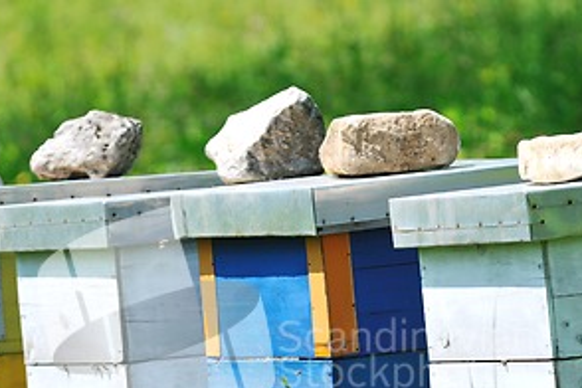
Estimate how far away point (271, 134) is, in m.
11.00
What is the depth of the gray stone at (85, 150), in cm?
1207.0
